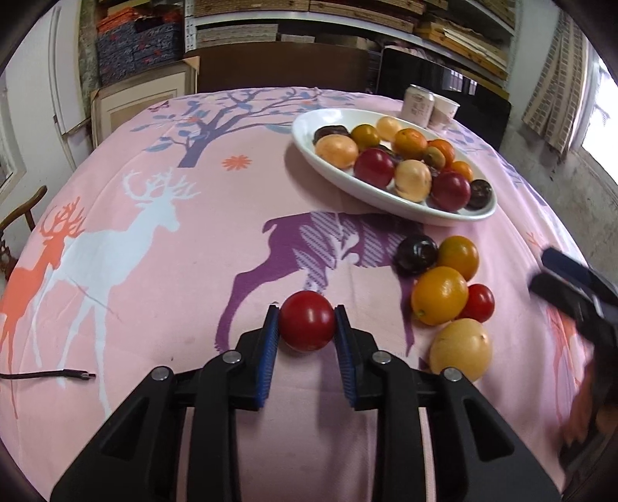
Query: Now find how far the dark plum near column 417, row 253 is from the small red fruit near column 479, row 303.
Result: roughly 59mm
Query: Can you tell how far the small red fruit near column 479, row 303 is from the camera?
Result: roughly 128mm
Query: I'm trying to figure out if the paper cup or the white oval plate is closer to the camera. Which?
Result: the white oval plate
Query: Width of the round red fruit near column 307, row 332 please.
Result: roughly 27mm
Query: What's the range from the camera to the drink can?
Result: roughly 375mm
Query: What's the distance to the pale yellow fruit near column 460, row 350 from the camera position?
Result: roughly 98mm
